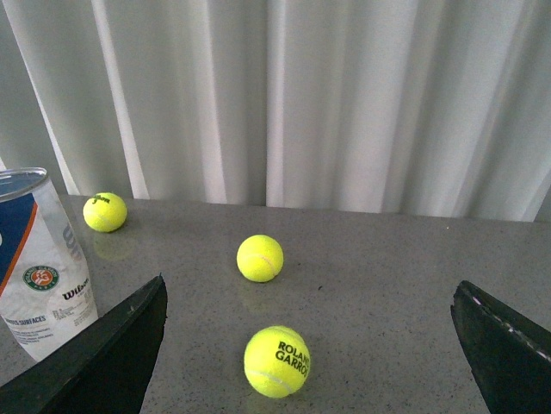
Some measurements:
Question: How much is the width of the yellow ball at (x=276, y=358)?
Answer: 66 millimetres.

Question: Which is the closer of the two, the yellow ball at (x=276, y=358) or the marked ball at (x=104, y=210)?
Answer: The yellow ball.

